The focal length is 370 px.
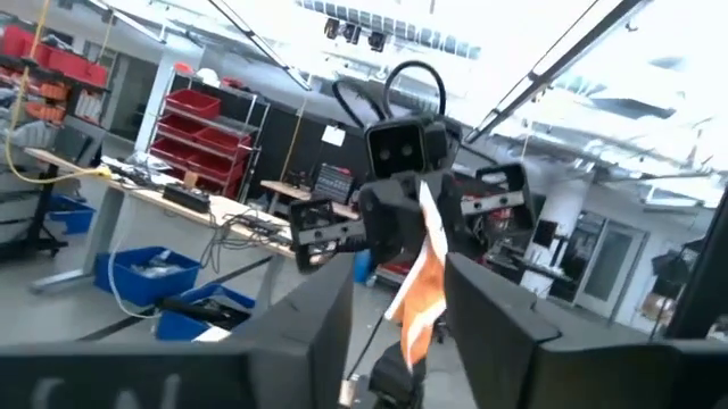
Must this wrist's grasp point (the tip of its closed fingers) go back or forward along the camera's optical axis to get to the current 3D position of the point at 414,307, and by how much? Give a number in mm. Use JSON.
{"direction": "forward", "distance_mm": 58}

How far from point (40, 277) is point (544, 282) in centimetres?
424.9

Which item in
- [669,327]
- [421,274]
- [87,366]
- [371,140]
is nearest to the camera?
[87,366]

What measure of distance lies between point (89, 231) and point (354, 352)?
7.853 feet

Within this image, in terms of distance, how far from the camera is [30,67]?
2.069 meters

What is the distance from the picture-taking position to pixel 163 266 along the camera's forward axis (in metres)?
2.683

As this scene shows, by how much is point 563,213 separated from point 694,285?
4.968m

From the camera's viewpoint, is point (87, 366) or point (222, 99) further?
point (222, 99)

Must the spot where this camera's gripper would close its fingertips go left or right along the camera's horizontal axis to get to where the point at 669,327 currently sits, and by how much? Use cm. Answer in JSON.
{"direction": "right", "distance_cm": 44.0}

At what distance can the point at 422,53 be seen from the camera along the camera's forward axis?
12.878 ft

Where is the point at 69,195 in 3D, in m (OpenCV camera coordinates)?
(-2.391, -0.095, 2.932)

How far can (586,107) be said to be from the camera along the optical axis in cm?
397.3

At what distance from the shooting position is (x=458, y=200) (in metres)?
0.263

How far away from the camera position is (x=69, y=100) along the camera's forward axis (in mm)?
2251

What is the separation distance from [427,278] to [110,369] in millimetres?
147

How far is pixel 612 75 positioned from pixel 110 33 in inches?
232.00

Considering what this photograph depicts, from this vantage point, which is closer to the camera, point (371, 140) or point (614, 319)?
point (371, 140)

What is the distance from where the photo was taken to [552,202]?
16.464ft

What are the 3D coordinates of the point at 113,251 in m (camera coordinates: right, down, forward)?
(-1.804, 0.312, 2.593)

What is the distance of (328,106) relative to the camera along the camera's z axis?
4.912 metres

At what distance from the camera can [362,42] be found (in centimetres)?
414.9

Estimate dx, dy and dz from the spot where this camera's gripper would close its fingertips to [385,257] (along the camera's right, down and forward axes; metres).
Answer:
(0.003, 0.016, 0.150)

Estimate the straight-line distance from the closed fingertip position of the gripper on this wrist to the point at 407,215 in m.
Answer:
0.113

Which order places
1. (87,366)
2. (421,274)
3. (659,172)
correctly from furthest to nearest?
(659,172)
(421,274)
(87,366)

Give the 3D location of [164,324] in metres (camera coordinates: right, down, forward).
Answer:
(-1.137, 0.655, 2.051)

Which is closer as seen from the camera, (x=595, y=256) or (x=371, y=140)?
(x=371, y=140)

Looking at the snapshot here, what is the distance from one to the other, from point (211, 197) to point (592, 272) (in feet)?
16.028
